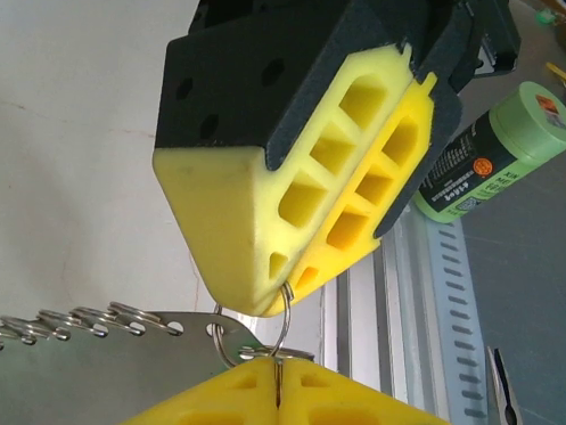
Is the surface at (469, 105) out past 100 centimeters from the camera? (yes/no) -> No
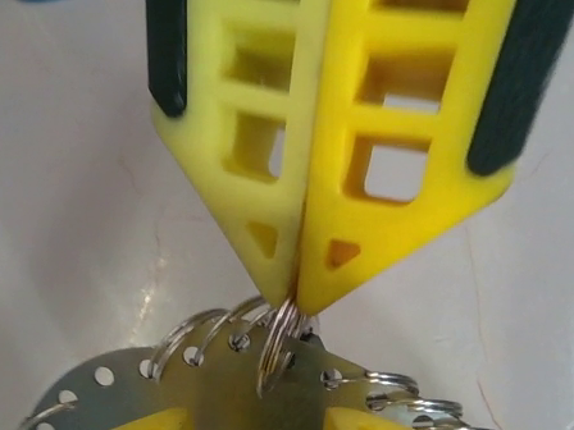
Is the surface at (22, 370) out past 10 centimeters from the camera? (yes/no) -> Yes
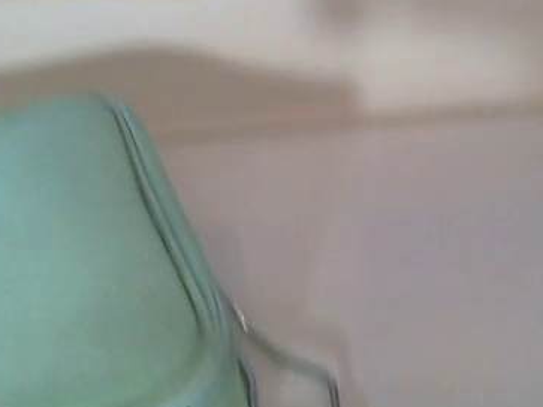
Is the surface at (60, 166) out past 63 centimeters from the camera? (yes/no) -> No
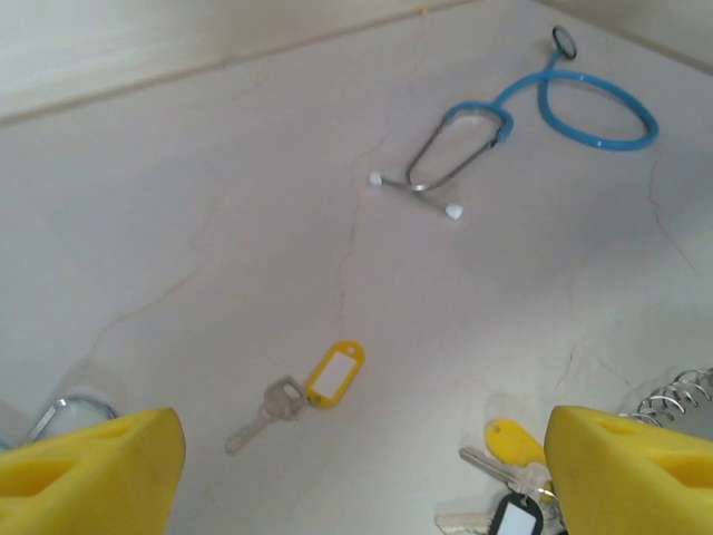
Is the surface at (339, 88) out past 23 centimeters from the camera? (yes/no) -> Yes
